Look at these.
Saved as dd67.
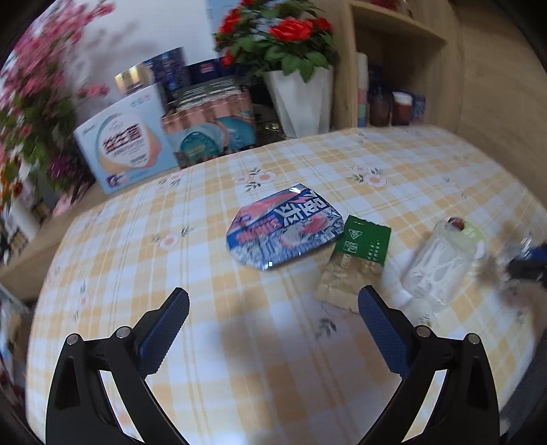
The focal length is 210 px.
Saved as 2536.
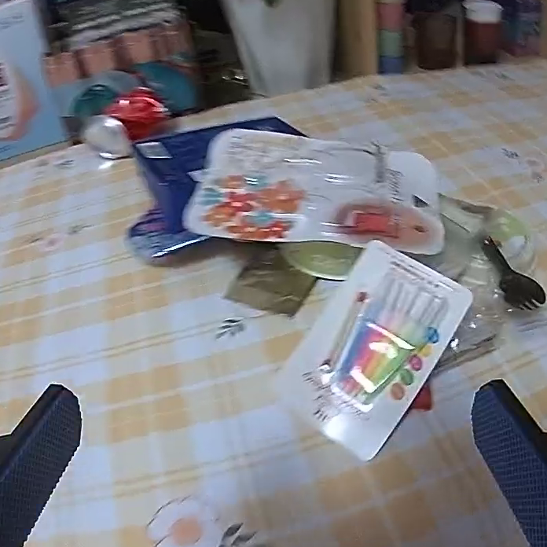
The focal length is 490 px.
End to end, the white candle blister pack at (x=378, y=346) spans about 110mm.
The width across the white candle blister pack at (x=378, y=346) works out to 69mm.
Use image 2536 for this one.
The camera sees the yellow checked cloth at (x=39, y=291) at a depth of 367mm.
